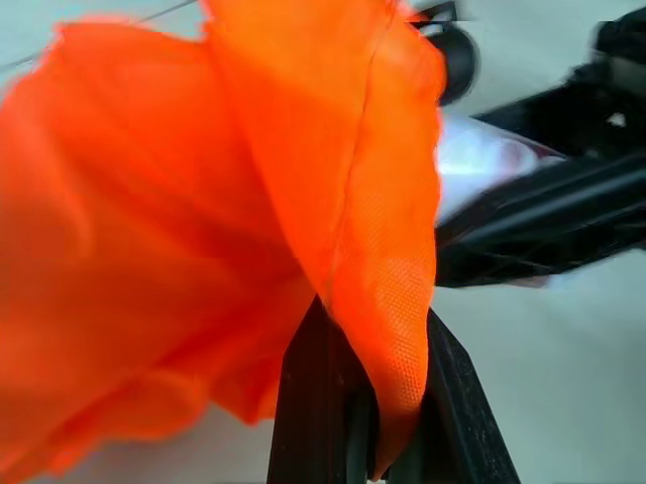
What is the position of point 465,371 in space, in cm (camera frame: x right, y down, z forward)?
(2.2, 2.0, 6.3)

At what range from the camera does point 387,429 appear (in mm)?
63

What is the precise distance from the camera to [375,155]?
6.4 cm

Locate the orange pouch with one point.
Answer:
(203, 202)

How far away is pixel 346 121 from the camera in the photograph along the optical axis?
0.067 m

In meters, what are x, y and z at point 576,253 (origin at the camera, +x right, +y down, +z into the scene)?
(0.059, 0.002, 0.092)

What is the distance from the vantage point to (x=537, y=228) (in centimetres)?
8.7

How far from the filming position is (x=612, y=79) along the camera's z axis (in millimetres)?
109

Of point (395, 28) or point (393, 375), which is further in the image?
point (395, 28)

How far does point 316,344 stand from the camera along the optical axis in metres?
0.064

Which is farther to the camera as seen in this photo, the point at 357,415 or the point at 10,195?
the point at 10,195

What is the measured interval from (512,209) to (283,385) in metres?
0.063

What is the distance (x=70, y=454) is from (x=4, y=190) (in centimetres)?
7.5

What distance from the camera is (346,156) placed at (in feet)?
0.210

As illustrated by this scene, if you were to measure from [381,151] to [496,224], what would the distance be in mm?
39

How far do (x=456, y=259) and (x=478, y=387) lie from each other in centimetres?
3.8

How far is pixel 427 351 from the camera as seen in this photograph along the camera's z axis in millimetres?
63
